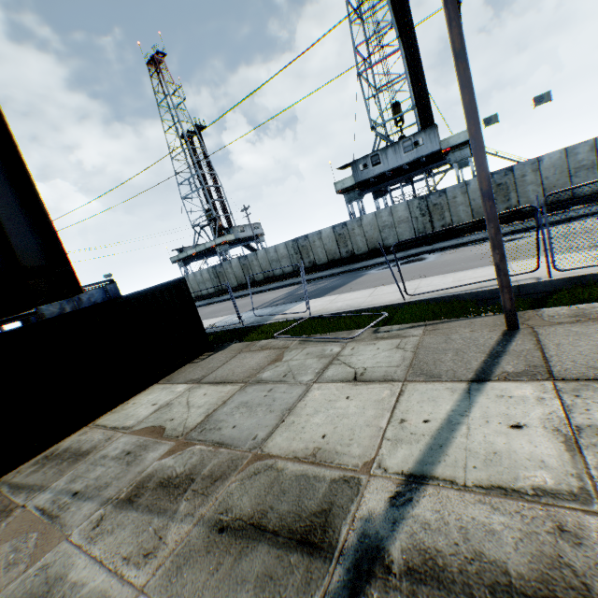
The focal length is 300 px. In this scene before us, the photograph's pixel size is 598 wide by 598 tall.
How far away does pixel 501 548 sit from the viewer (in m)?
2.47

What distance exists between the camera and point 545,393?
3.99 metres

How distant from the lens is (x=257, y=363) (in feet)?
28.3

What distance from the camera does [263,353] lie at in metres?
9.27

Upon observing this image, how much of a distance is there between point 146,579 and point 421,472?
10.5 ft

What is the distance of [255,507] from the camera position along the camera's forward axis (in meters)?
3.66

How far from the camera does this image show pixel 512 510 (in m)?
2.73

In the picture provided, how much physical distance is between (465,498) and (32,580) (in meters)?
5.16

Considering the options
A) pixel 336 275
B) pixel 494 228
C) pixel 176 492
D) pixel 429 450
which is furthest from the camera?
pixel 336 275

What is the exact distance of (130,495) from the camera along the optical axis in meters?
4.63

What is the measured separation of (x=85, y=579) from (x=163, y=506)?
0.98 m

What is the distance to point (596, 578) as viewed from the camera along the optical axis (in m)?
2.12

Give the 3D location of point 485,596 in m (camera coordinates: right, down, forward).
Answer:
(1.38, 2.21, 2.22)

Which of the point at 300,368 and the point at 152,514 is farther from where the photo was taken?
the point at 300,368

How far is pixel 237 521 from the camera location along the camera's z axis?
3.54m

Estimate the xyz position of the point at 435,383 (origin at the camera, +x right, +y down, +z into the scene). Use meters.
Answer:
(2.28, 1.41, 4.98)

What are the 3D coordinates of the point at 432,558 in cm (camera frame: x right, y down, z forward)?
(114, 222, 256)

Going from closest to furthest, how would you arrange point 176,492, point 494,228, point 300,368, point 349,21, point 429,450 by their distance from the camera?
point 429,450 < point 176,492 < point 494,228 < point 300,368 < point 349,21

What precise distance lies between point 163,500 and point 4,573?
6.77 feet

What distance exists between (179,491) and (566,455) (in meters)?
4.82

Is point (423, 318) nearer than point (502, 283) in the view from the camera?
No

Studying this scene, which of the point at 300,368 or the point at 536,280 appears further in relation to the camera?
the point at 536,280

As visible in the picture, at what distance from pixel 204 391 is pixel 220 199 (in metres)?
45.1
